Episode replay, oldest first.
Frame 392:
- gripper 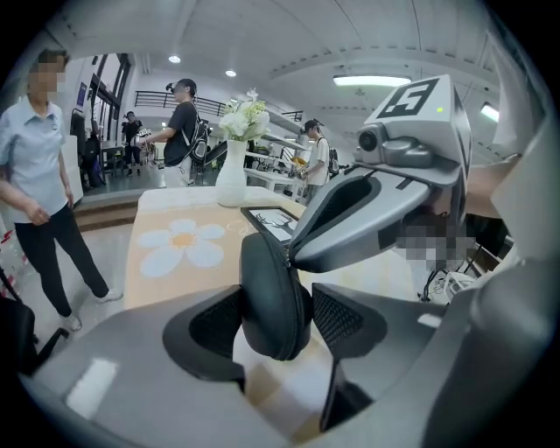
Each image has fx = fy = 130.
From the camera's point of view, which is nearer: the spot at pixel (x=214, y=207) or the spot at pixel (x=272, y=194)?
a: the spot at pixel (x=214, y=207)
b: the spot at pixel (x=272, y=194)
a

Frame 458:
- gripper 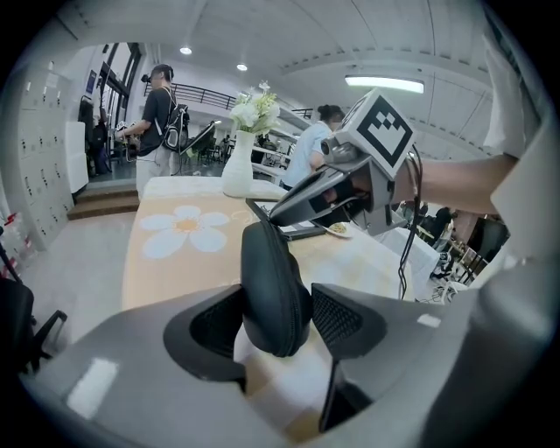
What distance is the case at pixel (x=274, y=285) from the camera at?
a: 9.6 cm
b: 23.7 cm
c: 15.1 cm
a

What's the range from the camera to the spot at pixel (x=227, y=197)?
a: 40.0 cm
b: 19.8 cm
a

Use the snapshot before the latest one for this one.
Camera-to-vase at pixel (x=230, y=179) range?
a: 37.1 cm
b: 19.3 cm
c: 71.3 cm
a

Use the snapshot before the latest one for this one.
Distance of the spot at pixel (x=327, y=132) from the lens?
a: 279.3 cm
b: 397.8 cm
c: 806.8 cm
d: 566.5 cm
b

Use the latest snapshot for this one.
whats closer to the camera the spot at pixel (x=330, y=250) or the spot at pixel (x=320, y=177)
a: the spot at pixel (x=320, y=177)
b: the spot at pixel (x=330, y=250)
a

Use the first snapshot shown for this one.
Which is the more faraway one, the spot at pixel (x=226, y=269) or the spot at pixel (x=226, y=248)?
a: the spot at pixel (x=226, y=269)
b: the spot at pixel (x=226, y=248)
b

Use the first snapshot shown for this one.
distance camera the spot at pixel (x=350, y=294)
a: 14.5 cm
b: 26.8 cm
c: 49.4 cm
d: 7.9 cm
d

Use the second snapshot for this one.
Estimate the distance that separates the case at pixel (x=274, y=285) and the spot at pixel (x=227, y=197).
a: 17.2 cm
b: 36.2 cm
b

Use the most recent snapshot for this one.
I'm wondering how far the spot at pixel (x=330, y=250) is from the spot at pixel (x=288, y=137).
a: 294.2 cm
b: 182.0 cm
a

